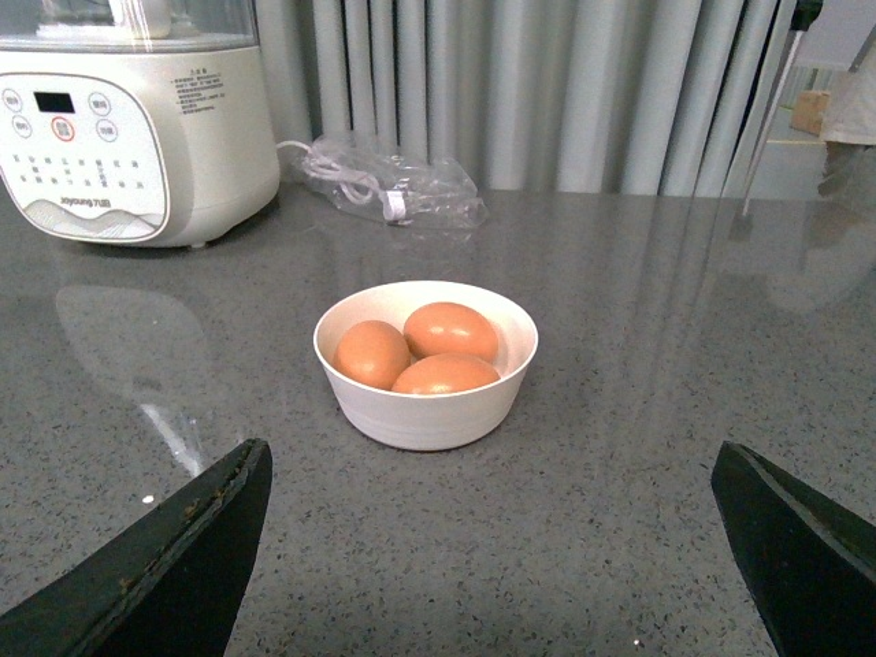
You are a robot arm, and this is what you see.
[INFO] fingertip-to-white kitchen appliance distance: 43.8 centimeters
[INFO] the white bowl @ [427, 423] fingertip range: 15.9 centimeters
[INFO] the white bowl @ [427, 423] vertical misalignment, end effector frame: 9.5 centimeters down
